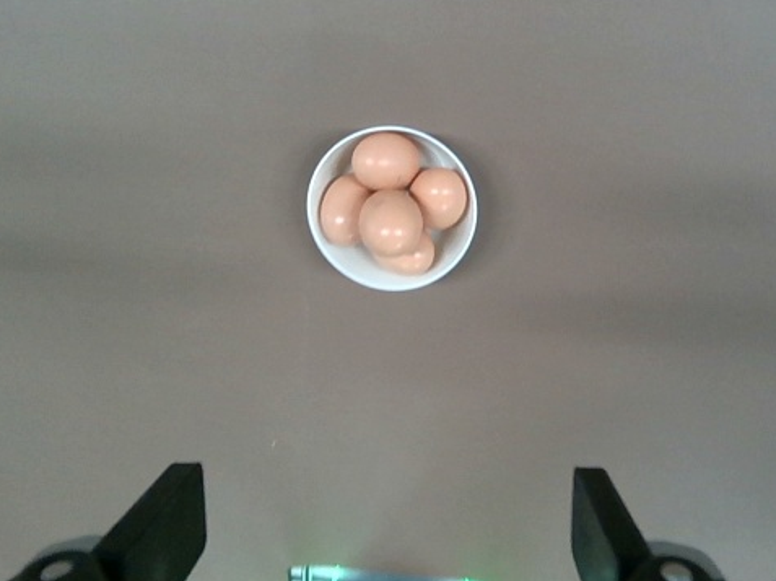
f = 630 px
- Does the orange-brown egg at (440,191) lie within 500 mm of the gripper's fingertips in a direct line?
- Yes
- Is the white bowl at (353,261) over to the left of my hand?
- Yes
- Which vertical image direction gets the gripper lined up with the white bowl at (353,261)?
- Up
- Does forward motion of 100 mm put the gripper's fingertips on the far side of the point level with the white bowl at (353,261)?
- No
